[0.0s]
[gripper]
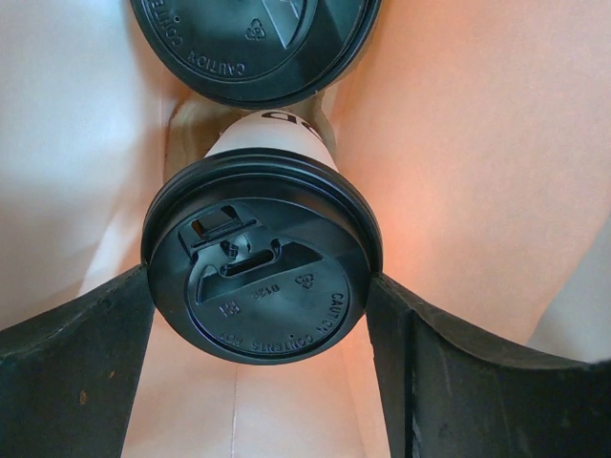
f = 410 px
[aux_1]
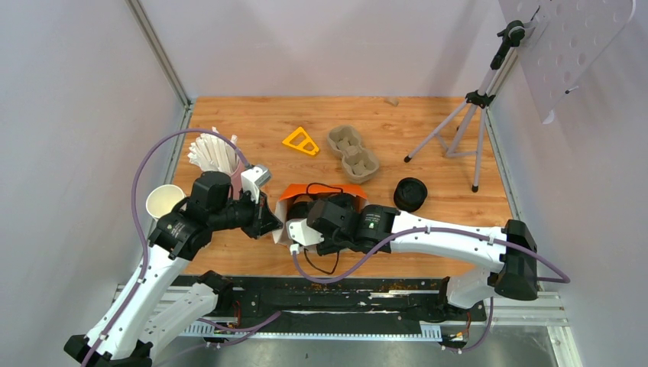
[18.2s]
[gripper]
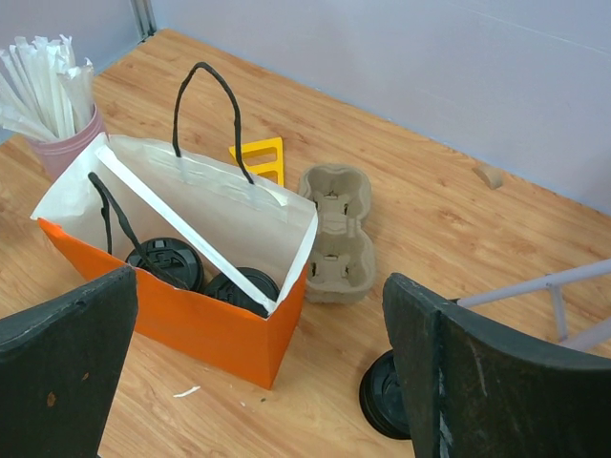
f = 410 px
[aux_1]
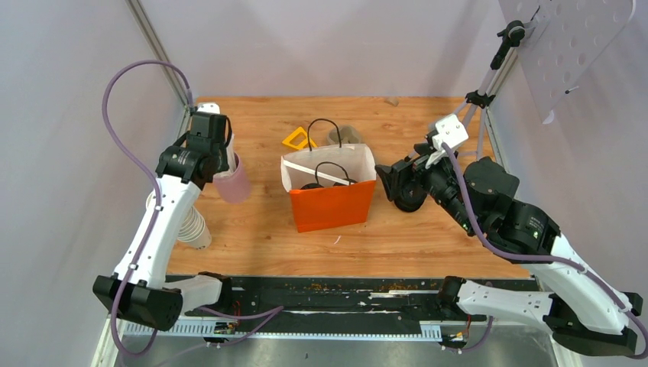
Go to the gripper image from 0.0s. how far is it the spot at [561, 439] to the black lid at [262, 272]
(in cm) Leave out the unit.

9.7

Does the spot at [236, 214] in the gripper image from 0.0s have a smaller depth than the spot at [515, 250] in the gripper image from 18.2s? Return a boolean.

True

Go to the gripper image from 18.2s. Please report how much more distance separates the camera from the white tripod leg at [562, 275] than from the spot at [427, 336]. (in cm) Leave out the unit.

34.1

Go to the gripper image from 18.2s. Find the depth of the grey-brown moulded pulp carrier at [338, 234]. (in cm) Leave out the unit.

56.4

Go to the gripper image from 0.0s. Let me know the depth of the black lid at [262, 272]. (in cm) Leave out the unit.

13.7

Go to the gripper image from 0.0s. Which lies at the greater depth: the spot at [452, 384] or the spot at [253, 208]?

spot at [253, 208]

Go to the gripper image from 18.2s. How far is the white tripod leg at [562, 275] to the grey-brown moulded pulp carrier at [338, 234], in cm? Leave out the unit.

25.7

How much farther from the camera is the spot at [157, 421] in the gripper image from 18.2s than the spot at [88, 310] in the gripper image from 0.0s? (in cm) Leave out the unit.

38.6

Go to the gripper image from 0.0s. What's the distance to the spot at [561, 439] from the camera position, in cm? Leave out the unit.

5.2

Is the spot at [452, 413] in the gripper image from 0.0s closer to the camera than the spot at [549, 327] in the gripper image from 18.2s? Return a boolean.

True

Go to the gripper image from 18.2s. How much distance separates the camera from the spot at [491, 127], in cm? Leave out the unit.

70.8

